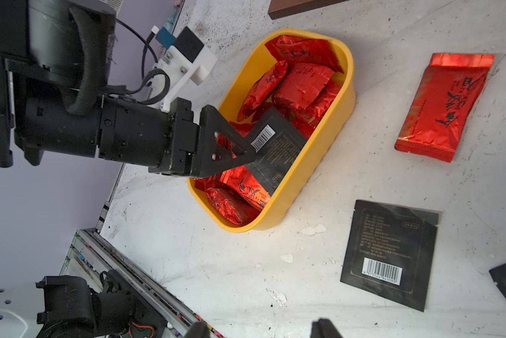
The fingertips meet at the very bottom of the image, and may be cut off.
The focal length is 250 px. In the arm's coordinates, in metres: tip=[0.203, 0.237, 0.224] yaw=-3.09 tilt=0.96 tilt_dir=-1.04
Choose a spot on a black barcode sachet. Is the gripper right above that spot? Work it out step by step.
Black barcode sachet: pixel (277, 146)
Where the gripper would land: (369, 307)
Error right in the image: about -0.079 m
Error up in the image: about 0.174 m
Image right, in the arm's axes = (cos(yaw), sin(yaw)) = (cos(-3.09), sin(-3.09)) = (-0.999, -0.052)
Image up, in the arm's axes = (-sin(yaw), cos(yaw)) = (0.052, -0.999)
Move = error right * image right + error up * image up = -0.079 * (-0.999, -0.052) + 0.174 * (0.052, -0.999) = (0.088, -0.170) m
Goal = tip + move = (0.203, 0.237) + (0.088, -0.170) = (0.291, 0.067) m
Distance to move = sqrt(0.088^2 + (-0.170)^2) = 0.191 m
Lined up (within 0.02 m)? 0.191 >= 0.02, so no
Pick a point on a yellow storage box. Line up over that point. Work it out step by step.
Yellow storage box: pixel (300, 181)
Where the gripper would land: (369, 307)
Error right in the image: about -0.056 m
Error up in the image: about 0.131 m
Image right, in the arm's axes = (cos(yaw), sin(yaw)) = (cos(-3.09), sin(-3.09)) = (-0.999, -0.052)
Image up, in the arm's axes = (-sin(yaw), cos(yaw)) = (0.052, -0.999)
Move = error right * image right + error up * image up = -0.056 * (-0.999, -0.052) + 0.131 * (0.052, -0.999) = (0.063, -0.128) m
Goal = tip + move = (0.203, 0.237) + (0.063, -0.128) = (0.266, 0.109) m
Distance to move = sqrt(0.063^2 + (-0.128)^2) = 0.143 m
Lined up to begin with (within 0.02 m)? 0.143 >= 0.02, so no
